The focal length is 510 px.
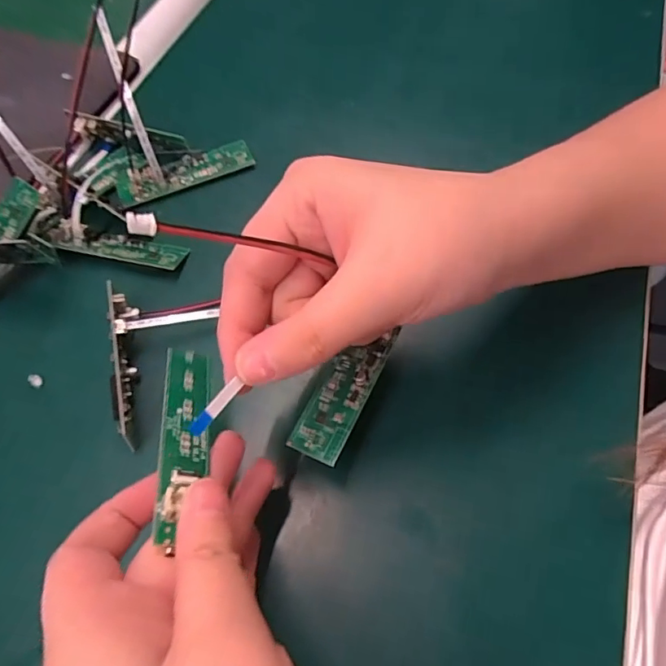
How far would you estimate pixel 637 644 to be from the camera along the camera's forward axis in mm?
231

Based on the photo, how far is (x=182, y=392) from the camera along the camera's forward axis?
0.658ft

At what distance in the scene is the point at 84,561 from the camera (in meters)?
0.15

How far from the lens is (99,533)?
0.16 m

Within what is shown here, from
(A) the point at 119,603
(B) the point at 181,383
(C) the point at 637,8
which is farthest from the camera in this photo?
(C) the point at 637,8

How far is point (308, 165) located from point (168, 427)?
10.6 centimetres

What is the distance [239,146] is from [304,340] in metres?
0.21

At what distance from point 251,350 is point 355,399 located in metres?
0.07

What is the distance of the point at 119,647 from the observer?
12.2cm

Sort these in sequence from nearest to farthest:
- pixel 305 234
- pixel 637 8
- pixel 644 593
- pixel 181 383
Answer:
pixel 305 234 < pixel 181 383 < pixel 644 593 < pixel 637 8

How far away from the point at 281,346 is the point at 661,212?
17.4 cm

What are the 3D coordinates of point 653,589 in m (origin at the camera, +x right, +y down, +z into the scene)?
(0.145, 0.116, 0.233)

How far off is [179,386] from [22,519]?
0.387 ft

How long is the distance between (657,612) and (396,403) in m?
0.14

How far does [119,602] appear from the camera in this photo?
0.448 feet

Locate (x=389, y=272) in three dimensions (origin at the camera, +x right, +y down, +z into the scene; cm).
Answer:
(1.7, -1.9, 15.7)

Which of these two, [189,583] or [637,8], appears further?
[637,8]

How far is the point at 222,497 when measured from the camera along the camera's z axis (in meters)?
0.16

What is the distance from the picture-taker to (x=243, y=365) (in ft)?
0.54

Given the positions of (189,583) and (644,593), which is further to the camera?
(644,593)

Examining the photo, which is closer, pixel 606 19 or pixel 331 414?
pixel 331 414

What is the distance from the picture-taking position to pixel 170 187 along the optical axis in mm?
309

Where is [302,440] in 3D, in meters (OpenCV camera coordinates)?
(-0.013, 0.045, 0.213)
